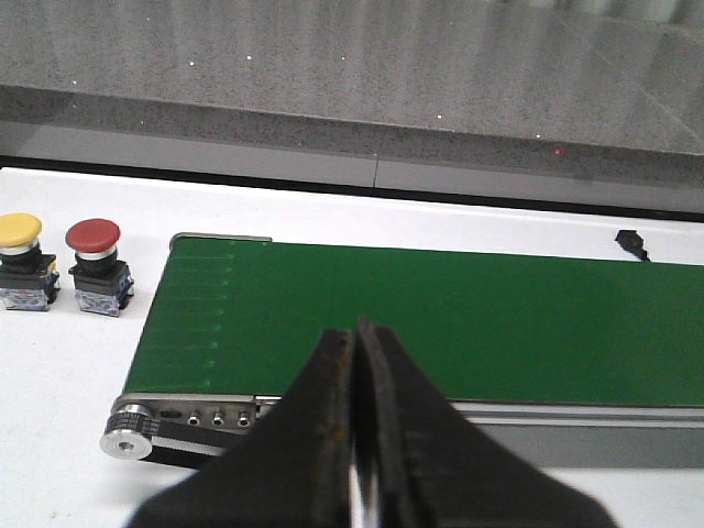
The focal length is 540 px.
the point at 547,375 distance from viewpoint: 36 cm
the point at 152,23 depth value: 74 cm
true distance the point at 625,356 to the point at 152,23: 70 cm
